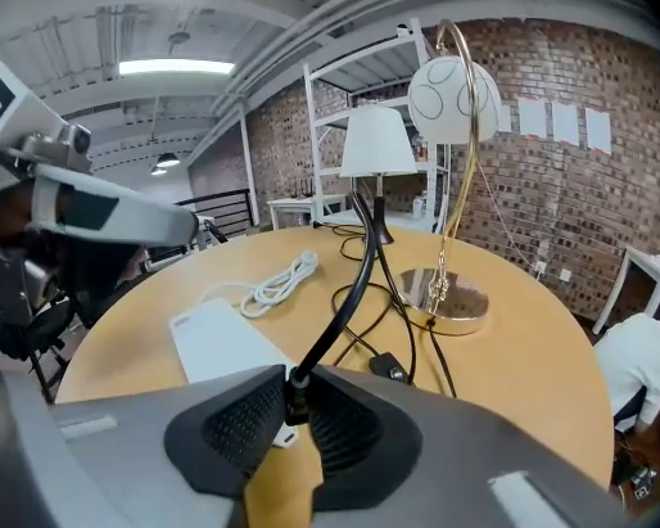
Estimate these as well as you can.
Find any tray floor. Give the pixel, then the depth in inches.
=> No tray floor in view, so I can't say.
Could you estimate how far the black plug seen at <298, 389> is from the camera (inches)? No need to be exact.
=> Approximately 4 in.
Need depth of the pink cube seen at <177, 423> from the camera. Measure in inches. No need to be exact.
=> This photo doesn't show any pink cube.
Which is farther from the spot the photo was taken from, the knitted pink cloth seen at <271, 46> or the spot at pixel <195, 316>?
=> I can't spot any knitted pink cloth.
